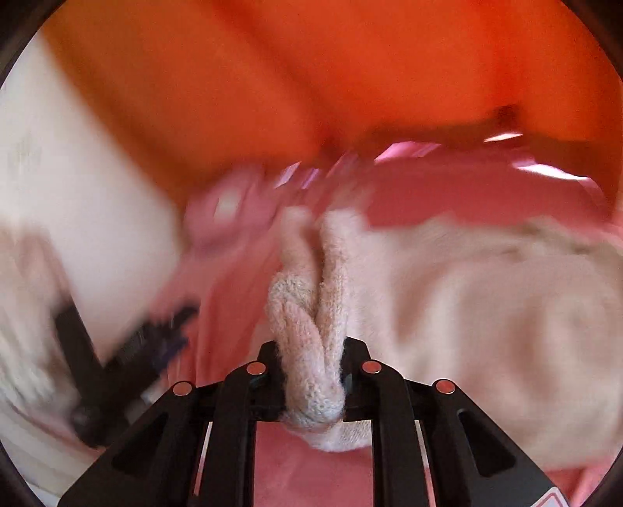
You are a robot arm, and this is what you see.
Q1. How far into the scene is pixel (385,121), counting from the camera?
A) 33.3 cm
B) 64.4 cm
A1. A) 33.3 cm

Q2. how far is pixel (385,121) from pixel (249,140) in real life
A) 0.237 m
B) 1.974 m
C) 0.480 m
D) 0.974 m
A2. A) 0.237 m

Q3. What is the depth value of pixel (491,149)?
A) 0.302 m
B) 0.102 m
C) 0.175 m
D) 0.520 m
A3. A) 0.302 m

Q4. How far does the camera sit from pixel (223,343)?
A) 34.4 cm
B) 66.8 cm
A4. A) 34.4 cm

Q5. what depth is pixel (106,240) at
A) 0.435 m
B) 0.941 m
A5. A) 0.435 m

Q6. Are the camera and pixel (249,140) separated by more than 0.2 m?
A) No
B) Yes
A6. B) Yes

